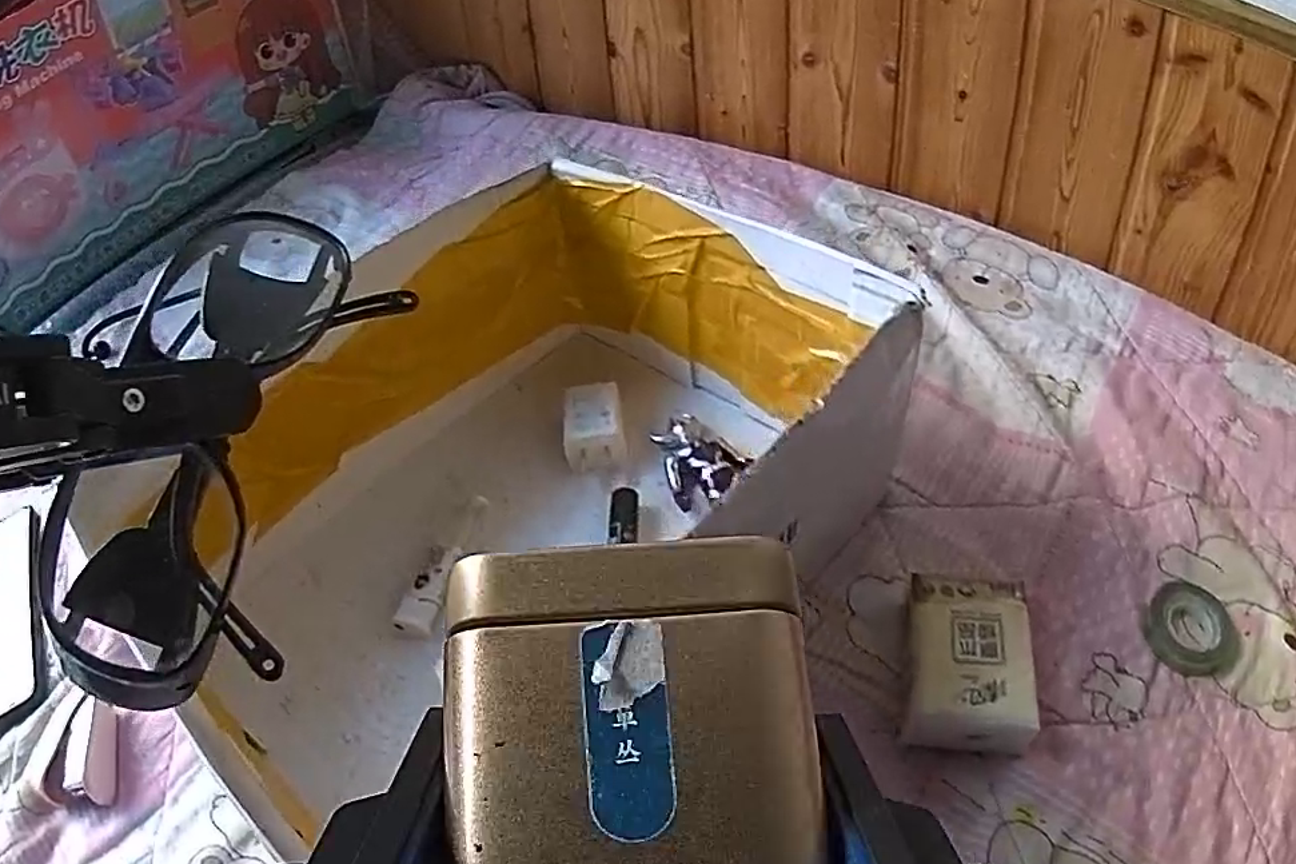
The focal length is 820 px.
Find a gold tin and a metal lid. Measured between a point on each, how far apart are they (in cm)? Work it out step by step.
Gold tin: pixel (718, 815), depth ≈ 8.7 cm
Metal lid: pixel (704, 573), depth ≈ 10.1 cm
Difference across the image ≈ 2.6 cm
Depth difference = 10.1 - 8.7 = 1.4 cm
Straight-line distance = √(difference across the image² + depth difference²) = √(2.6² + 1.4²) = 3.0 cm
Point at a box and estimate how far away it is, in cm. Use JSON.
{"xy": [192, 62], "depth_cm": 63.9}
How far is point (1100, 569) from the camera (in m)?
0.354
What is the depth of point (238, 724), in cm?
32.8
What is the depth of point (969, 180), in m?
0.540
